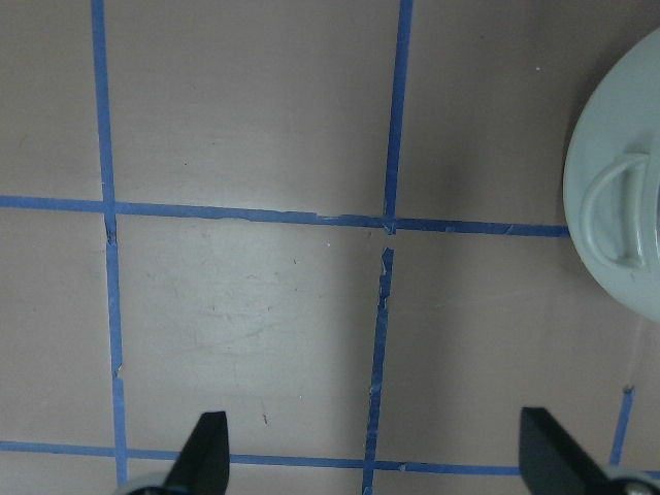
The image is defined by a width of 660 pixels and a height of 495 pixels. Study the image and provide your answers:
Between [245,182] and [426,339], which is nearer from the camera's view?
[245,182]

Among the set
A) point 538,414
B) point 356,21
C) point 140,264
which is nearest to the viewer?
point 538,414

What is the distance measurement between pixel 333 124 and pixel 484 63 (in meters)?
0.128

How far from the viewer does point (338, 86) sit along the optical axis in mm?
383

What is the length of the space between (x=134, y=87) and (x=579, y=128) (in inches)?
13.71

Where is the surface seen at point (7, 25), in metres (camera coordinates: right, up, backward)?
(-0.254, 0.175, -0.371)

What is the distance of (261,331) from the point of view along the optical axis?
431 mm

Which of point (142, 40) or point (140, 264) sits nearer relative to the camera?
point (142, 40)

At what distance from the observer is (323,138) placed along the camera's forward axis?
1.286 feet

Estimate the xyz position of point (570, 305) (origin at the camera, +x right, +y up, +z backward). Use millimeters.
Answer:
(212, -50, -427)

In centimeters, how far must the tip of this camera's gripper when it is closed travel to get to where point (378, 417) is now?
31.0

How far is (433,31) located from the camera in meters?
0.373

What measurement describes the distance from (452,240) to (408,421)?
17.8 centimetres

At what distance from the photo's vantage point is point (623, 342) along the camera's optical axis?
0.435 metres

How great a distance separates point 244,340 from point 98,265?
14.3 cm

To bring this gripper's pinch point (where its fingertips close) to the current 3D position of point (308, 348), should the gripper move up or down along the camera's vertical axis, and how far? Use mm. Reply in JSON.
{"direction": "down", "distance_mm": 32}

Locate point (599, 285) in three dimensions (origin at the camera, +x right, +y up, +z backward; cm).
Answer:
(23.6, -3.1, -42.2)

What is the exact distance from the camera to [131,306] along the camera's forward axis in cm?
42.5

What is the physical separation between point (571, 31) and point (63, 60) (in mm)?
401

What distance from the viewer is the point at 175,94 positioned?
0.384 meters

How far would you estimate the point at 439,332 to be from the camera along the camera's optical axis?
0.432 metres

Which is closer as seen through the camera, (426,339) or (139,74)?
(139,74)

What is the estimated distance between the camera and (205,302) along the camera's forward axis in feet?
1.392

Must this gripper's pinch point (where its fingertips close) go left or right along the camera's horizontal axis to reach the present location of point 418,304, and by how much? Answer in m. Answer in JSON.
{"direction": "right", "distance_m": 0.064}

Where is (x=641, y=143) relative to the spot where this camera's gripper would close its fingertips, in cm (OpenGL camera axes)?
(17.4, 12.1, -12.7)

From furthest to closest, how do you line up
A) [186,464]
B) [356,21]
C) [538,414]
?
1. [356,21]
2. [538,414]
3. [186,464]

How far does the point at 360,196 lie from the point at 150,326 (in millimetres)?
221
